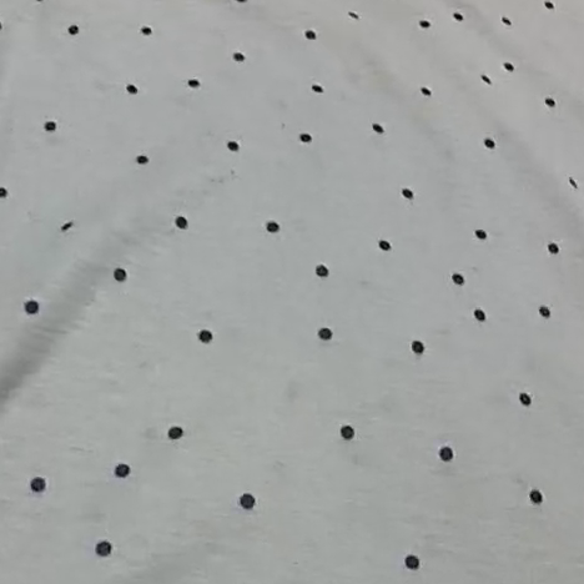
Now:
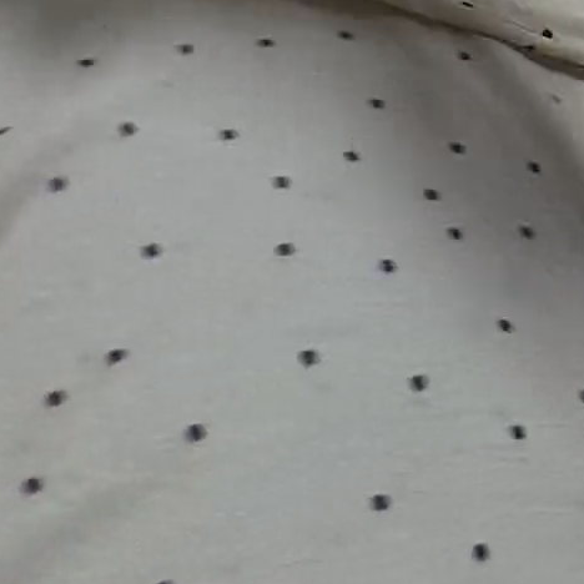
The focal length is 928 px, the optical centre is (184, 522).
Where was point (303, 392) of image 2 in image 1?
[343, 465]
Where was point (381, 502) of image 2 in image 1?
[413, 562]
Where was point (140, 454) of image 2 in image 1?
[199, 522]
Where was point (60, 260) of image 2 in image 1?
[124, 345]
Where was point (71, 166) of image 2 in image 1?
[132, 258]
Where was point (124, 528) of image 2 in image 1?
out of view
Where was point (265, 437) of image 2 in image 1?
[309, 505]
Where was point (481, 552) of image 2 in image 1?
out of view
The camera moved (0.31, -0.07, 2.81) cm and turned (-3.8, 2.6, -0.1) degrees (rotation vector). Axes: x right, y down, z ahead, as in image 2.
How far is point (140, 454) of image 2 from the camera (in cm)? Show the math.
Same point in image 1: (199, 522)
Lens distortion: small
Without the rotation = (199, 522) rotated by (3.8, -2.6, 0.1) degrees = (157, 460)
Shift in x = 157 - 140 = 17 px
Pixels from centre = 157 - 184 = -27 px
Depth = (focal length × move right - pixels from centre × move ahead) / shift = (928 × 0.31 - (-27) × 2.81) / 17 = (287.68 - (-75.87)) / 17 = 363.55 / 17 = 21.4 cm
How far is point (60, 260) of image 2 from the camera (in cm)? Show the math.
Same point in image 1: (124, 345)
Lens distortion: too large to triangulate
Depth ≈ 23.7 cm
